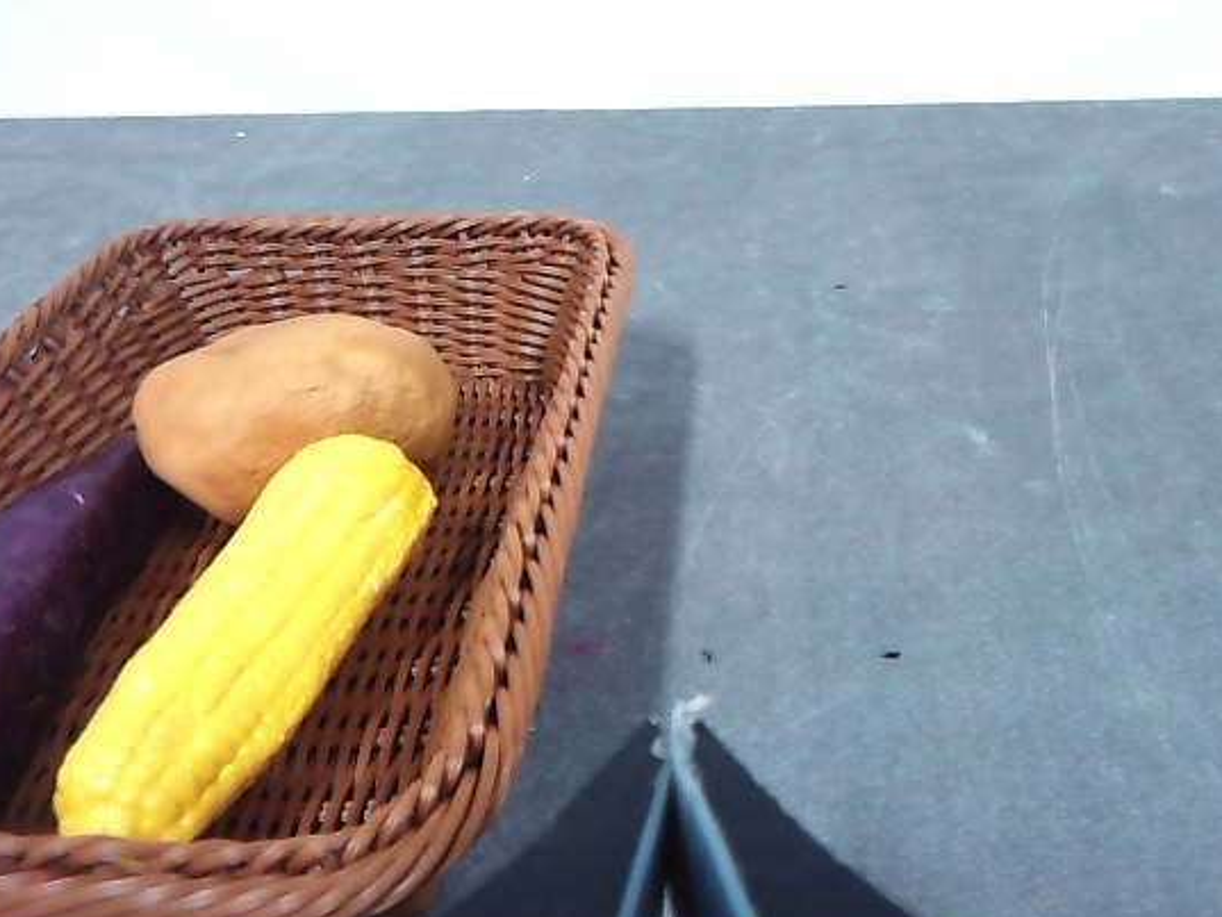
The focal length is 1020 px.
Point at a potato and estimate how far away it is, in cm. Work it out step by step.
Position in the image: (294, 403)
Edges: (141, 454), (441, 361)
Span in the image = √((441 - 141)² + (454 - 361)²) = 314 px
Actual span ≈ 8.8 cm
Depth = focal length · actual span / span in the image = 1020 · 8.8 / 314 = 28.6 cm
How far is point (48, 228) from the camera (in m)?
0.55
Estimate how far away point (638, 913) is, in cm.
9.2
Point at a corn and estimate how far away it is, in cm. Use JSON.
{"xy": [251, 635], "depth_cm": 23.2}
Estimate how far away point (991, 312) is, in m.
0.45
